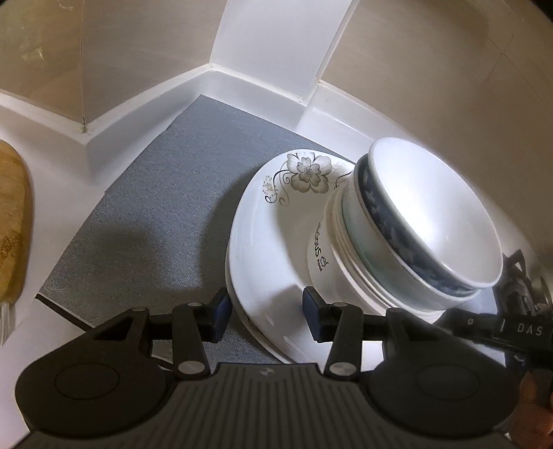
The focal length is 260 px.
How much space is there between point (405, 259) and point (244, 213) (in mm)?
104

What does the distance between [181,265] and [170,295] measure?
0.027 m

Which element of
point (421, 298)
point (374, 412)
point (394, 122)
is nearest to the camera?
point (374, 412)

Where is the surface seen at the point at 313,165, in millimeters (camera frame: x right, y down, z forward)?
(40, -65, 226)

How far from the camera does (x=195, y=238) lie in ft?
0.684

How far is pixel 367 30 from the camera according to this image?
31.9cm

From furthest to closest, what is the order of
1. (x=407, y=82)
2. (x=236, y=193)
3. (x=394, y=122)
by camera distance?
1. (x=394, y=122)
2. (x=407, y=82)
3. (x=236, y=193)

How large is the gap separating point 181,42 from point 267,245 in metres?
0.251

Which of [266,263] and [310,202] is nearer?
[266,263]

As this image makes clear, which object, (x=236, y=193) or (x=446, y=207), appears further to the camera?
(x=236, y=193)

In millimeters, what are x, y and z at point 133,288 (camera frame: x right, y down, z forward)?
(-97, 37, 165)

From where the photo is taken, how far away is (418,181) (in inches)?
6.02

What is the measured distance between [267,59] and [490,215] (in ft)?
1.931

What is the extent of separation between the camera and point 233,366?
6.3cm

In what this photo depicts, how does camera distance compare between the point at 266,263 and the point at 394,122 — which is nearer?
the point at 266,263

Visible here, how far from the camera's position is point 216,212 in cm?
22.9

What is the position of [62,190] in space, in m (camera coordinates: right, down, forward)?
(-0.198, -0.045, 0.188)

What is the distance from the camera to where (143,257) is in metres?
0.182

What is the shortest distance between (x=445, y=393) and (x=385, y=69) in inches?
19.54

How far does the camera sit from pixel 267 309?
145mm

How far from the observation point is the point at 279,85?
32.3 centimetres

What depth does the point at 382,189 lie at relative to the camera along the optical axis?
116 mm

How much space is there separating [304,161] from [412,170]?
9.9 centimetres
